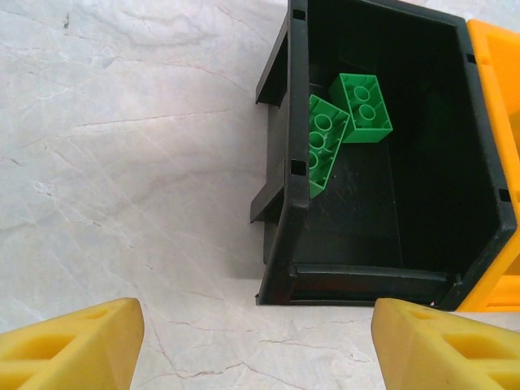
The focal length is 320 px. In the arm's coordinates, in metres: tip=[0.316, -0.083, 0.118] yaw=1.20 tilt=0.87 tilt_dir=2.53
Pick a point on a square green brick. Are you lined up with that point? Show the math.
Square green brick: at (356, 93)
Going straight down, the gripper lands at: (210, 321)
Gap right in the image ≈ 0.098 m
Gap up in the image ≈ 0.158 m
Image right, in the arm's axes = (cos(yaw), sin(yaw)) = (cos(1.20), sin(1.20)) = (0.362, 0.932)
Image up, in the arm's axes = (-sin(yaw), cos(yaw)) = (-0.932, 0.362)
Move = gap right × image right + gap up × image up = 0.098 × (0.362, 0.932) + 0.158 × (-0.932, 0.362) = (-0.112, 0.149) m
Goal = tip + move = (0.316, -0.083) + (-0.112, 0.149) = (0.204, 0.066) m
Length of the move = √((-0.112)² + 0.149²) = 0.186 m
Lined up (within 0.02 m)? 0.186 ≥ 0.02, so no
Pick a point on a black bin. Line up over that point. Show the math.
Black bin: at (412, 217)
Going straight down, the gripper lands at: (210, 321)
Gap right in the image ≈ 0.131 m
Gap up in the image ≈ 0.065 m
Image right, in the arm's axes = (cos(yaw), sin(yaw)) = (cos(1.20), sin(1.20)) = (0.362, 0.932)
Image up, in the arm's axes = (-sin(yaw), cos(yaw)) = (-0.932, 0.362)
Move = gap right × image right + gap up × image up = 0.131 × (0.362, 0.932) + 0.065 × (-0.932, 0.362) = (-0.013, 0.146) m
Goal = tip + move = (0.316, -0.083) + (-0.013, 0.146) = (0.303, 0.063) m
Length of the move = √((-0.013)² + 0.146²) = 0.147 m
Already lined up (within 0.02 m)? 0.147 ≥ 0.02, so no
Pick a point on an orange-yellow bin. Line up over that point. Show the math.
Orange-yellow bin: at (496, 292)
Going straight down, the gripper lands at: (210, 321)
Gap right in the image ≈ 0.159 m
Gap up in the image ≈ 0.013 m
Image right, in the arm's axes = (cos(yaw), sin(yaw)) = (cos(1.20), sin(1.20)) = (0.362, 0.932)
Image up, in the arm's axes = (-sin(yaw), cos(yaw)) = (-0.932, 0.362)
Move = gap right × image right + gap up × image up = 0.159 × (0.362, 0.932) + 0.013 × (-0.932, 0.362) = (0.045, 0.153) m
Goal = tip + move = (0.316, -0.083) + (0.045, 0.153) = (0.361, 0.070) m
Length of the move = √(0.045² + 0.153²) = 0.159 m
Already lined up (within 0.02 m)? 0.159 ≥ 0.02, so no
